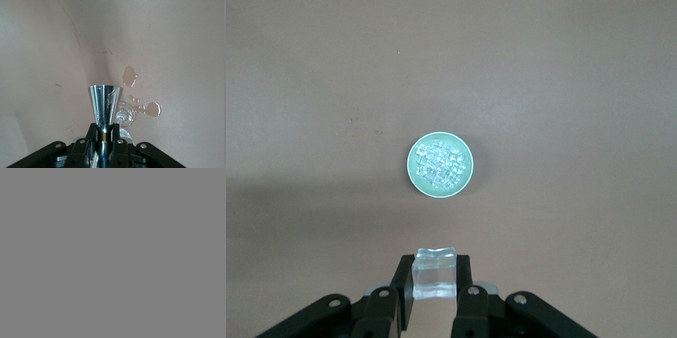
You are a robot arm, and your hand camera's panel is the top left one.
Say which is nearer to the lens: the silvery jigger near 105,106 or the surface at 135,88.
the silvery jigger near 105,106
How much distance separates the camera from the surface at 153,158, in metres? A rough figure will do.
approx. 0.10 m
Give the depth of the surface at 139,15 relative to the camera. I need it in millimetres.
approx. 294 mm
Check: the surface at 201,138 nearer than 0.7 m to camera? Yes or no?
yes
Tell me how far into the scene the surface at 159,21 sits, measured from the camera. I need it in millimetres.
approx. 289 mm
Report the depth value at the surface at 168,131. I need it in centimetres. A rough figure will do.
approx. 34 cm
